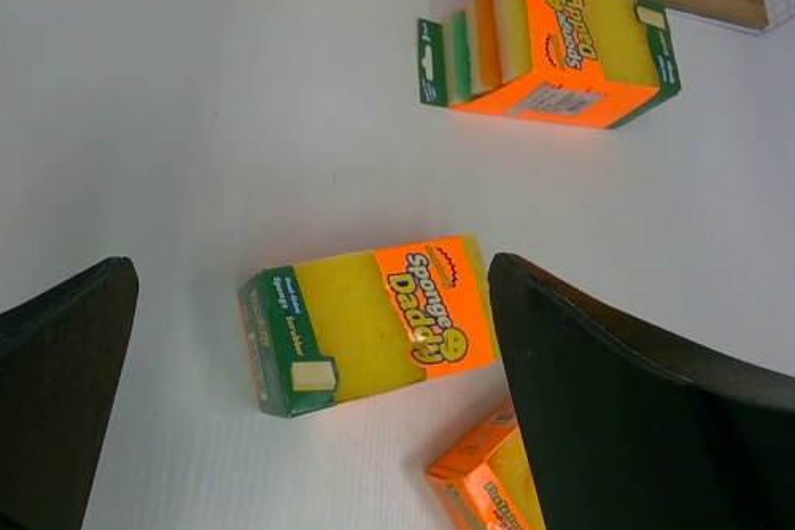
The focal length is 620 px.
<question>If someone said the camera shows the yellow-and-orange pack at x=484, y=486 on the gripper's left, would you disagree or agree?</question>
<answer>Disagree.</answer>
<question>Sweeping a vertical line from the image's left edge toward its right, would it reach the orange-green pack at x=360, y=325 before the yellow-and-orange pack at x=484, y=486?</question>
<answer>Yes.</answer>
